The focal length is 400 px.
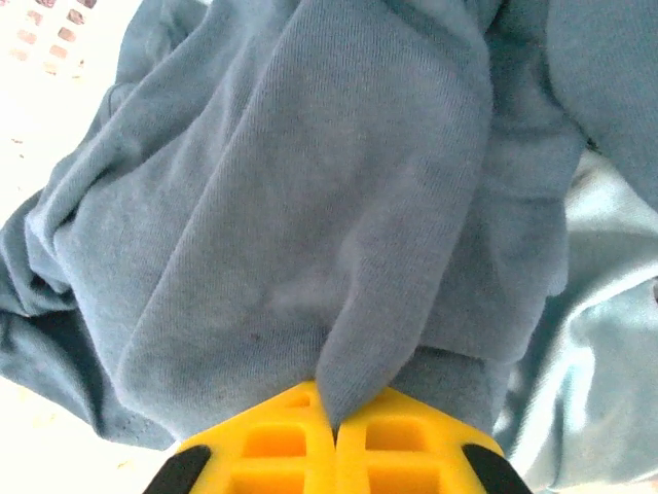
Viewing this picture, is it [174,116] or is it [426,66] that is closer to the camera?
[426,66]

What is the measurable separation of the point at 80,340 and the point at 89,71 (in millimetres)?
150

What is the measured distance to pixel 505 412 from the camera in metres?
0.114

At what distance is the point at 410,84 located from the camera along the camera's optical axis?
86 millimetres

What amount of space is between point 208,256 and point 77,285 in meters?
0.048

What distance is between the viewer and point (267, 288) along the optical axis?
0.093 m

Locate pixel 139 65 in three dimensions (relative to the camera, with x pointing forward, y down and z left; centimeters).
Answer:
(17.5, -8.0, 8.4)

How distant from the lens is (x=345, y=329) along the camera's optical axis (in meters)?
0.079

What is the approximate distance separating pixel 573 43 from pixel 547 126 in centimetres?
2.1

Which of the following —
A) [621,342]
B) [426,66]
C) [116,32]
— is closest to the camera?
[426,66]

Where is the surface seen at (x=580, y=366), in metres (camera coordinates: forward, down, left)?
(0.108, 0.032, -0.068)

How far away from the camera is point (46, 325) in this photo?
0.147m

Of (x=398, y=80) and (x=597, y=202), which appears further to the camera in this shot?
(x=597, y=202)

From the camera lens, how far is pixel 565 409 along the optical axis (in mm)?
109

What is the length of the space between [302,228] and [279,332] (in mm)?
24

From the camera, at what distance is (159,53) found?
0.559ft

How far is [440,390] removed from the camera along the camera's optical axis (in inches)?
3.54
